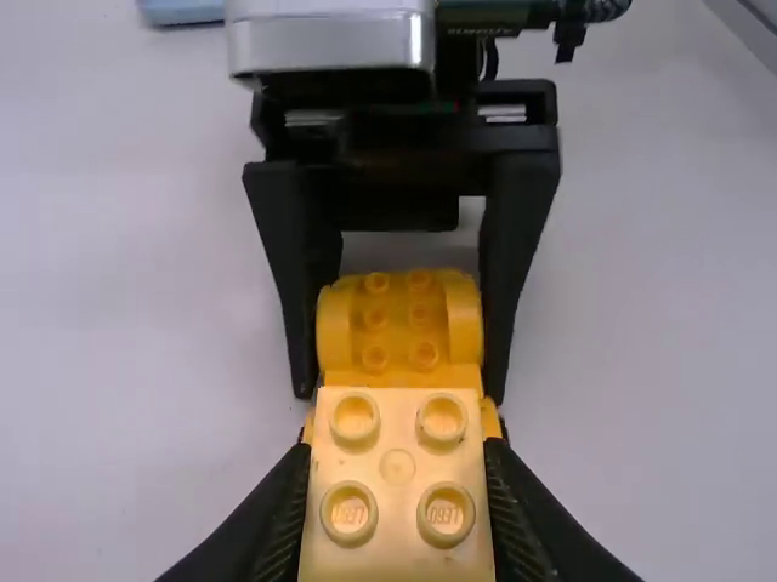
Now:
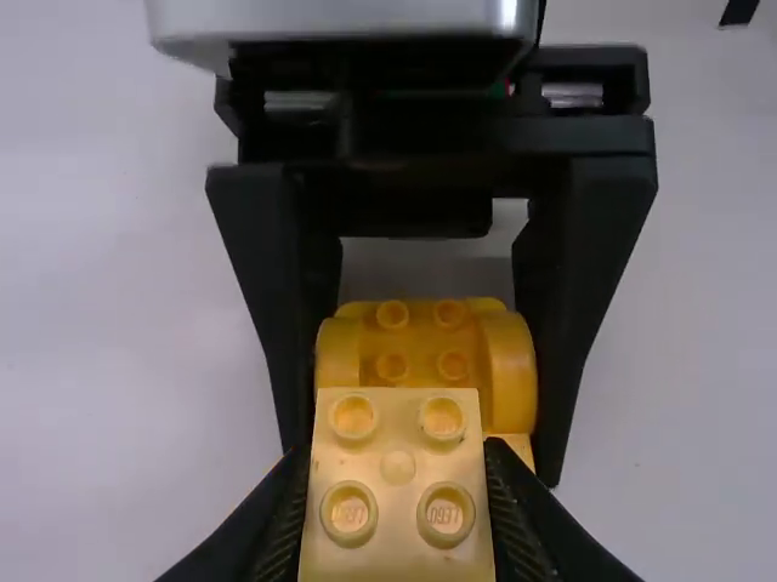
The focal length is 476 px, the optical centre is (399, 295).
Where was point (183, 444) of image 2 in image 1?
[215, 393]
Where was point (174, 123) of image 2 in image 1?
[208, 152]
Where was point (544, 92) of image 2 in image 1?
[484, 111]
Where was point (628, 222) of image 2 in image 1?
[543, 201]
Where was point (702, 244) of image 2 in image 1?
[644, 239]
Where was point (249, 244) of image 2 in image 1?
[270, 223]
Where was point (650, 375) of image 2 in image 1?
[593, 340]
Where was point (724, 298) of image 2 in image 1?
[659, 281]
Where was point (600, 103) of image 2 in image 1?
[525, 118]
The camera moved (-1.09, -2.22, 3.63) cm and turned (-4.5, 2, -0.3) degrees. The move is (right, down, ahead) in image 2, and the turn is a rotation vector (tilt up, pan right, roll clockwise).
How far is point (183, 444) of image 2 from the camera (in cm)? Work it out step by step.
Same point in image 1: (215, 393)
Lens distortion: small
Corrected for the turn = (215, 393) rotated by (4.5, -2, 0.3) degrees = (198, 355)
Disparity in y = 355 - 444 = -89 px
Pixels from centre = 355 - 295 = 60 px
Depth = (focal length * move down - pixels from centre * move ahead) / disparity = (476 * (-2.22) - 60 * 3.63) / (-89) = (-1056.72 - 217.8) / (-89) = -1274.52 / (-89) = 14.3 cm
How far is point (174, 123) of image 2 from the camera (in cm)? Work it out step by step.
Same point in image 1: (208, 152)
Lens distortion: small
Corrected for the turn = (208, 152) rotated by (4.5, -2, 0.3) degrees = (184, 107)
Disparity in y = 107 - 123 = -16 px
Pixels from centre = 107 - 295 = -188 px
Depth = (focal length * move down - pixels from centre * move ahead) / disparity = (476 * (-2.22) - (-188) * 3.63) / (-16) = (-1056.72 - (-682.44)) / (-16) = -374.28 / (-16) = 23.4 cm
